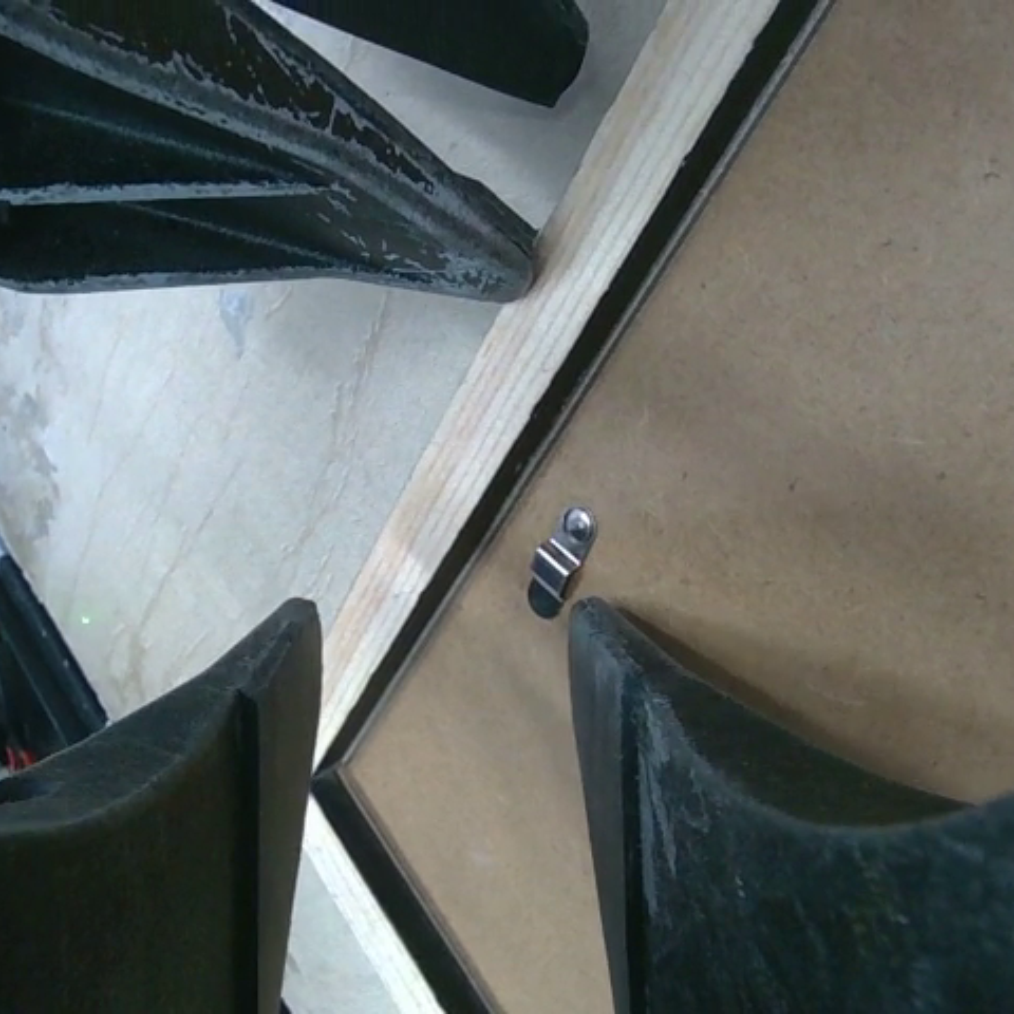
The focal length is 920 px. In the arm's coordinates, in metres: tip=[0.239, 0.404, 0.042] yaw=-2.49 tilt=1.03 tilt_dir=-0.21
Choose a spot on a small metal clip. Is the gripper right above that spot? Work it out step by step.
Small metal clip: at (565, 550)
Going straight down, the gripper lands at: (528, 594)
Offset right in the image ~ 0.009 m
Offset up in the image ~ 0.010 m
Image right, in the arm's axes = (cos(yaw), sin(yaw)) = (cos(-2.49), sin(-2.49)) = (-0.795, -0.606)
Image up, in the arm's axes = (-sin(yaw), cos(yaw)) = (0.606, -0.795)
Move = offset right * image right + offset up * image up = 0.009 * (-0.795, -0.606) + 0.010 * (0.606, -0.795) = (-0.001, -0.013) m
New position = tip + move = (0.239, 0.404) + (-0.001, -0.013) = (0.238, 0.391) m
Distance to move = sqrt((-0.001)**2 + (-0.013)**2) = 0.013 m
Lined up (within 0.02 m)? 0.013 < 0.02, so yes
